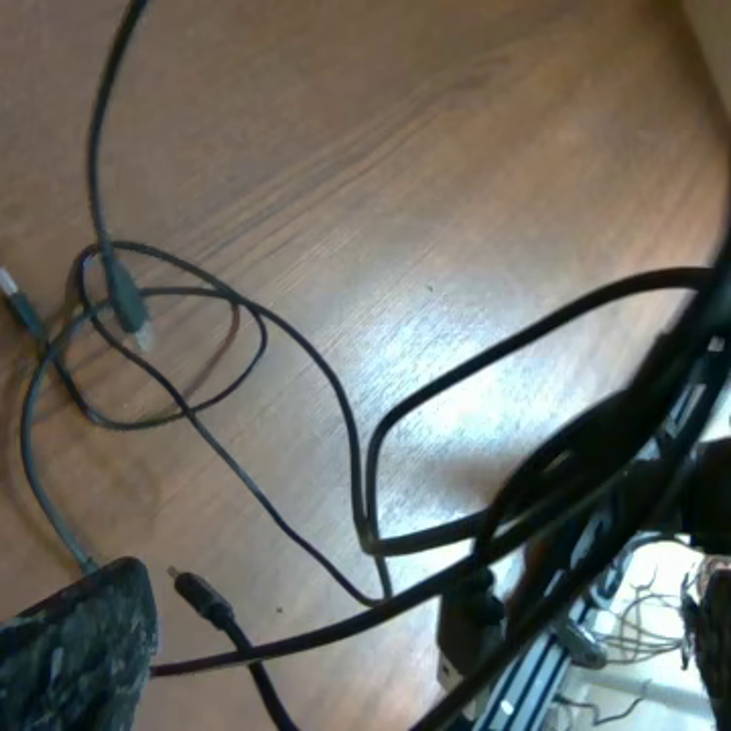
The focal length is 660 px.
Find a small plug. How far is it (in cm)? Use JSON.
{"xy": [191, 587], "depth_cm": 34.4}
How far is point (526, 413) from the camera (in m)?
0.539
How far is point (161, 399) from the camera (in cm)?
34.9
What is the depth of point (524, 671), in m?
0.488
